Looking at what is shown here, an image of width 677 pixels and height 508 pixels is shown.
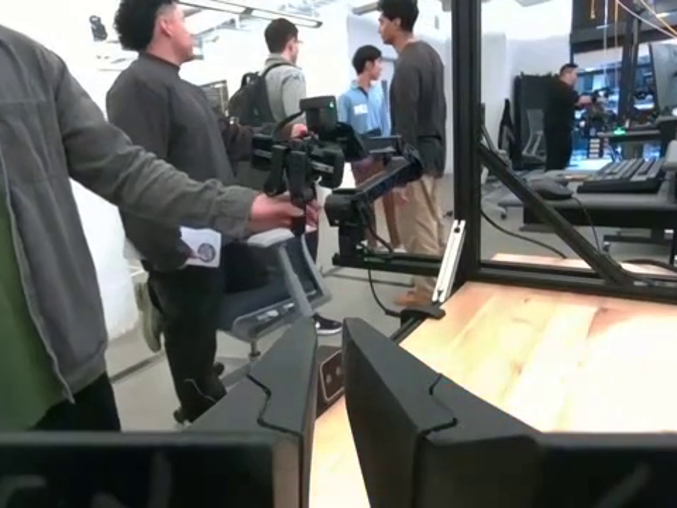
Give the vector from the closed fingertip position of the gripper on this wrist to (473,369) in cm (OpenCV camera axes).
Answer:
(14.6, 10.6, 40.2)

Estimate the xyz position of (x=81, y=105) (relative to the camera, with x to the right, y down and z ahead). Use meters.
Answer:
(-0.350, -0.203, 0.585)

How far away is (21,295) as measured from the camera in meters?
0.491

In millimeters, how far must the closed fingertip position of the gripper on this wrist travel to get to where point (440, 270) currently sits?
649

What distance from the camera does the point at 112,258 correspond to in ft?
7.961

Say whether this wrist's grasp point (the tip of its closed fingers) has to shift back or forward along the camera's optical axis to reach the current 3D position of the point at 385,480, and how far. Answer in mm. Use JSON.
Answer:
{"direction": "back", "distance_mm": 31}

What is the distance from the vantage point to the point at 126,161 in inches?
24.48

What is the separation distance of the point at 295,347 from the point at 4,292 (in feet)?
1.748

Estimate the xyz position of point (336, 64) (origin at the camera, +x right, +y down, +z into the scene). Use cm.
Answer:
(-3.3, -191.1, 462.6)

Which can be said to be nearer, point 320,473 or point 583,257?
point 320,473

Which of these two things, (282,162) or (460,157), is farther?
(282,162)

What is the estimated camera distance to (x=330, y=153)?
0.852 meters

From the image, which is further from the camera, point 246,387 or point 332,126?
point 332,126

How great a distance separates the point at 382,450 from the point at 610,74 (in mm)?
4651

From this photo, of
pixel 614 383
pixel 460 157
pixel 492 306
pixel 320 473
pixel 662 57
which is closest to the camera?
pixel 320 473

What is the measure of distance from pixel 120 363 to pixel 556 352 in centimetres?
211.9

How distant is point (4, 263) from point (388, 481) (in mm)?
550

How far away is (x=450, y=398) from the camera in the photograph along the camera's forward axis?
69 millimetres

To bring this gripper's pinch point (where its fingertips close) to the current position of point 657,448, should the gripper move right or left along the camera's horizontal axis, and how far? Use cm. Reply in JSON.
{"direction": "right", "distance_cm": 2.6}

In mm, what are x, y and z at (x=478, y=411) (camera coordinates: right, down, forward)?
(19, 22, 66)

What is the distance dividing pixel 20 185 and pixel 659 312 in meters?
0.798

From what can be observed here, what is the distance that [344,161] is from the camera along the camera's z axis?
0.895m

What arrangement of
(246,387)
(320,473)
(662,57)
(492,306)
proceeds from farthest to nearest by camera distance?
1. (662,57)
2. (492,306)
3. (320,473)
4. (246,387)

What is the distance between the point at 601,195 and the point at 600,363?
74.1cm

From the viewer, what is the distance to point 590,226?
1.076m

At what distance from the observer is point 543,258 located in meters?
0.797

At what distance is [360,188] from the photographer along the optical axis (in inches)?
37.07
